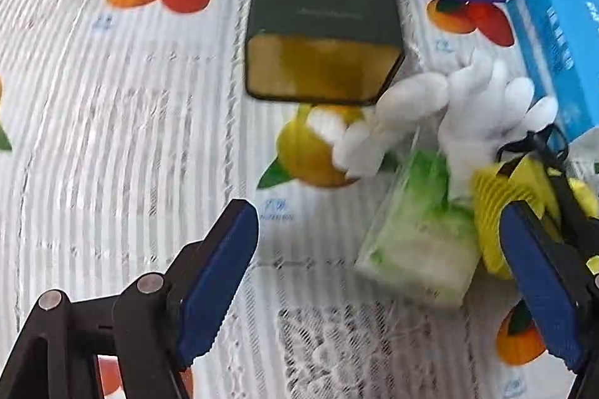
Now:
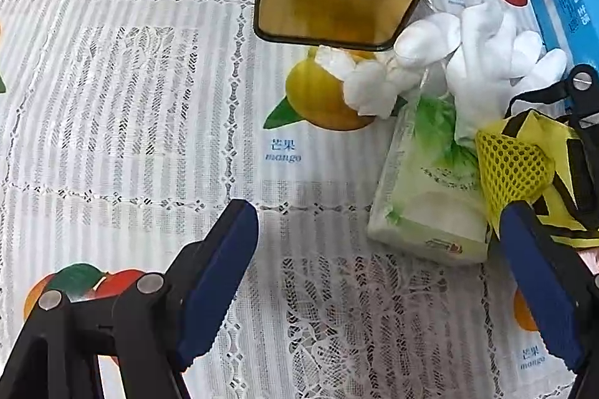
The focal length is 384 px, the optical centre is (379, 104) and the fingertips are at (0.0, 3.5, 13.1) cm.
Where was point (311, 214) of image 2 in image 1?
[304, 268]
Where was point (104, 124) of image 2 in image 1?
[108, 185]
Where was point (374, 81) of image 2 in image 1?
[361, 144]
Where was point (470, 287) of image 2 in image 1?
[454, 330]
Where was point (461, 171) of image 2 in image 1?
[450, 221]
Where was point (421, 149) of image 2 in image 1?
[411, 201]
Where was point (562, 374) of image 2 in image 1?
out of view
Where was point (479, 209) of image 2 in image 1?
[461, 256]
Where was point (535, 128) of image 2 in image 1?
[527, 171]
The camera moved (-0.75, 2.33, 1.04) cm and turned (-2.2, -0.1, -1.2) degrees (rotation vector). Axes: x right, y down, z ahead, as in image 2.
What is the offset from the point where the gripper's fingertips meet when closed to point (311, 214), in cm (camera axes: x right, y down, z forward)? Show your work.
In image 1: (304, 268)
Lens distortion: too large to triangulate
Depth by eye ≈ 16.8 cm
Right of the camera ≈ -3.1 cm
Down from the camera ≈ 5.0 cm
From the fingertips = (right, down, depth) − fingertips = (-3.1, 5.0, 16.8) − (0.0, 3.5, 13.1) = (-3.1, 1.5, 3.7) cm
Between the fingers? no
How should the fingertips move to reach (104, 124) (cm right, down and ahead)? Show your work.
In image 1: (108, 185)
Lens distortion: too large to triangulate
Depth by eye ≈ 15.2 cm
Right of the camera ≈ -13.4 cm
Down from the camera ≈ 1.0 cm
From the fingertips = (right, down, depth) − fingertips = (-13.4, 1.0, 15.2) − (0.0, 3.5, 13.1) = (-13.4, -2.5, 2.1) cm
Between the fingers? no
